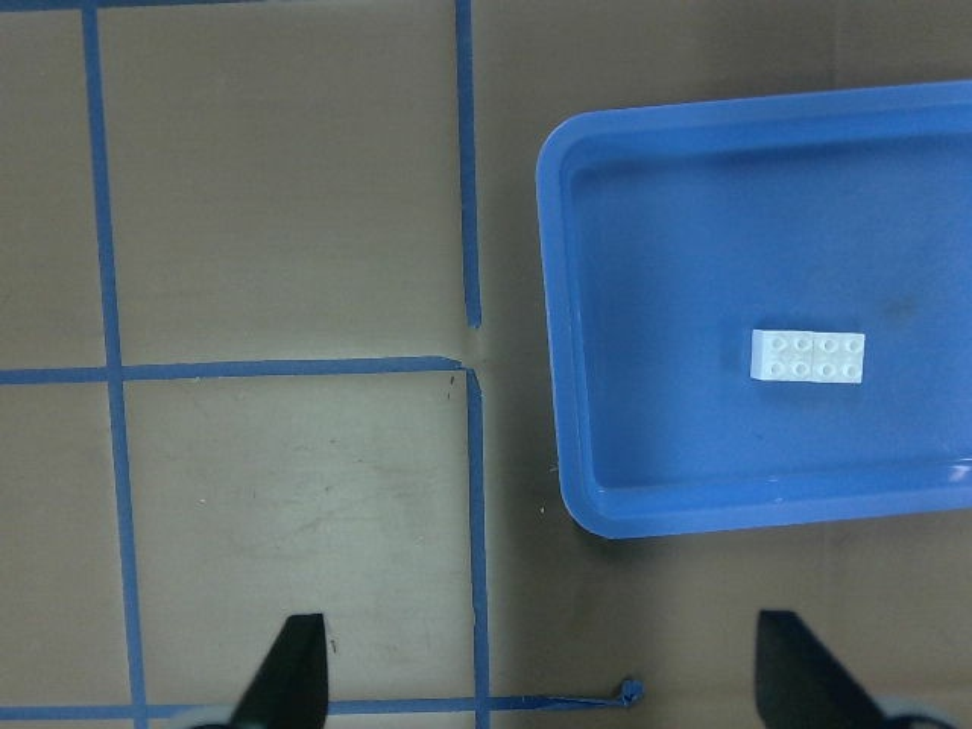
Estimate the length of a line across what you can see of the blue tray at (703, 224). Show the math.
Real size ≈ 26.4 cm
Edges: (751, 100), (785, 523)
Size in pixels = √((785 − 751)² + (523 − 100)²) = 424 px
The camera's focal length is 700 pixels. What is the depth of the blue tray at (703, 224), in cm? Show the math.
Distance from the camera = focal length × real size ÷ size in pixels = 700 × 26.4 ÷ 424 = 43.6 cm
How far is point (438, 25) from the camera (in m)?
0.453
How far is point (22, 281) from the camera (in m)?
0.471
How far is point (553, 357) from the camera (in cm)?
43.9
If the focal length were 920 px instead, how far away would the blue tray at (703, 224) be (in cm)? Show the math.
Distance from the camera = focal length × real size ÷ size in pixels = 920 × 26.4 ÷ 424 = 57.3 cm
